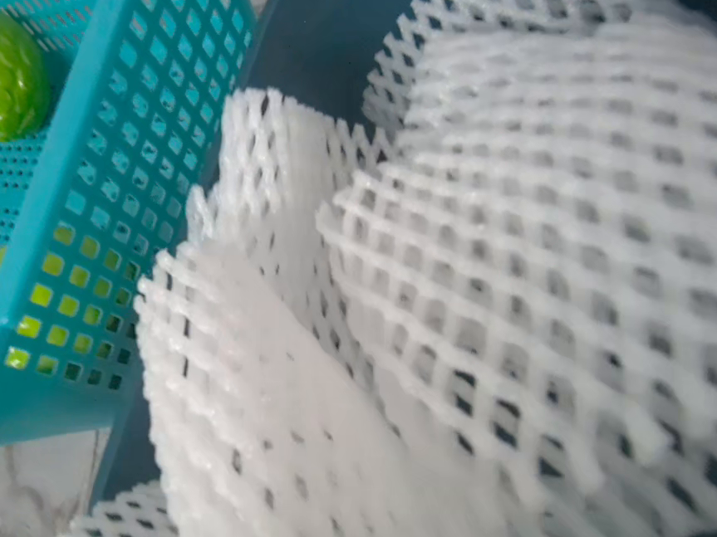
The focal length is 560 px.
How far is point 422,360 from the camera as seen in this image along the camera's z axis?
11.7cm

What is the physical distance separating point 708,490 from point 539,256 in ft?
0.146

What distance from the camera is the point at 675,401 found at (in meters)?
0.101

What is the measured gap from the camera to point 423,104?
165 mm

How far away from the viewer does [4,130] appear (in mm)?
333

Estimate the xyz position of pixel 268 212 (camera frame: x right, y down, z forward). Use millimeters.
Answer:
(-25, -14, 152)

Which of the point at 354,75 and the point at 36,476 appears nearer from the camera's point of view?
the point at 354,75

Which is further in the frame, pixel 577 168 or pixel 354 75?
pixel 354 75

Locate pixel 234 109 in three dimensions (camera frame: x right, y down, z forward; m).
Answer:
(-0.034, -0.040, 0.152)

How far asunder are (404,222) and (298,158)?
3.7cm

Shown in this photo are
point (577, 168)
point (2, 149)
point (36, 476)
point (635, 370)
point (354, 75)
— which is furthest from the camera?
point (2, 149)

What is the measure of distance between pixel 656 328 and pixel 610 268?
0.040 ft

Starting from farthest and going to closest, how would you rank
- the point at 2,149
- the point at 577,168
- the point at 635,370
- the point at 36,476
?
the point at 2,149
the point at 36,476
the point at 577,168
the point at 635,370

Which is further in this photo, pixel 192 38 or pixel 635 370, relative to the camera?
pixel 192 38

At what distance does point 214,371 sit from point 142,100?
0.132 m

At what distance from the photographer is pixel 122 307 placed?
0.678 feet

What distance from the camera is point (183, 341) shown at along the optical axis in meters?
0.109

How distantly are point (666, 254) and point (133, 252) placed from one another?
0.169 metres

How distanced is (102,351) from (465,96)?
0.151m

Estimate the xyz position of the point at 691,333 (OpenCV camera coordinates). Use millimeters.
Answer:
(51, 10, 100)

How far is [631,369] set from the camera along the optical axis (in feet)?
0.335

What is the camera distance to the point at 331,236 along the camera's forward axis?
15.0 centimetres

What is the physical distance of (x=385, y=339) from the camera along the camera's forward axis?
0.406ft
